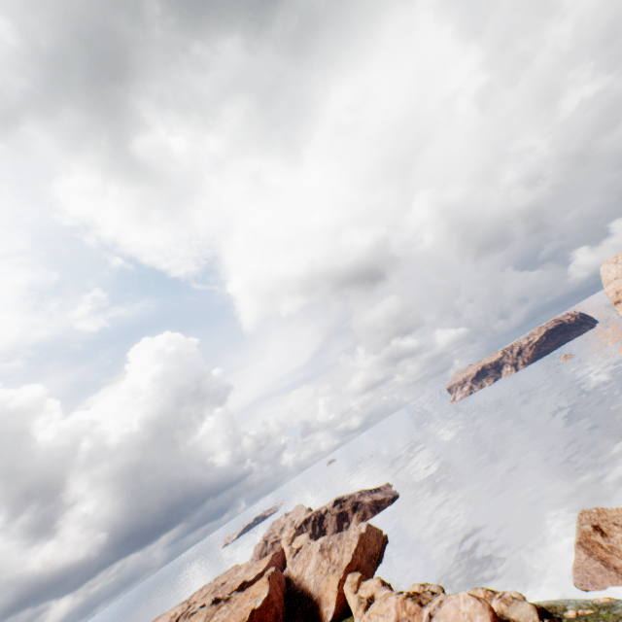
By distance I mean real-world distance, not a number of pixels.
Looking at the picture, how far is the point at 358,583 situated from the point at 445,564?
1647 centimetres

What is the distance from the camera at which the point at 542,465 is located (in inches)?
2692

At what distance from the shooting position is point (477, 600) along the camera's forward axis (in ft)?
108

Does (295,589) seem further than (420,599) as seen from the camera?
Yes

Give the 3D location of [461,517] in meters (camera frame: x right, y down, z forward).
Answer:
(32.77, 45.07, 67.88)

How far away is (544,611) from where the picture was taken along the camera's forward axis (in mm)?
33906

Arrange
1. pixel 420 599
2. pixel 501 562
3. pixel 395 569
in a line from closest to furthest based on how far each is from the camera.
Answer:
pixel 420 599, pixel 501 562, pixel 395 569

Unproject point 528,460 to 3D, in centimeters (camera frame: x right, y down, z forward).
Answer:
(5203, 3574, 7450)

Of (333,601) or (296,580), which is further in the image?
(296,580)

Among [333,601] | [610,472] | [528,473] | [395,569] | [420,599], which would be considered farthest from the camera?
[528,473]

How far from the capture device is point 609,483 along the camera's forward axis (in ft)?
165

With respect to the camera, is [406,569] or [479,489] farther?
[479,489]

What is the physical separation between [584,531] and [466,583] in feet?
63.2

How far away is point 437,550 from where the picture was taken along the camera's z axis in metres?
61.3

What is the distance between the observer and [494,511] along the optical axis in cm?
6247

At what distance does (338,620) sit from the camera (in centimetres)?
5659

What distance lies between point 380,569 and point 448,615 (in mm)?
42055

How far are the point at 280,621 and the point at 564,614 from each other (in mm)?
50555

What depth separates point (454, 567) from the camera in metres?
53.7

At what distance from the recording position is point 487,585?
45.4 m

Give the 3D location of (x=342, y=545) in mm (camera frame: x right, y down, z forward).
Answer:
(7439, 55281, 73250)

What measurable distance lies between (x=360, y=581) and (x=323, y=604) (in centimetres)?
913

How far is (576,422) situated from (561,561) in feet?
162
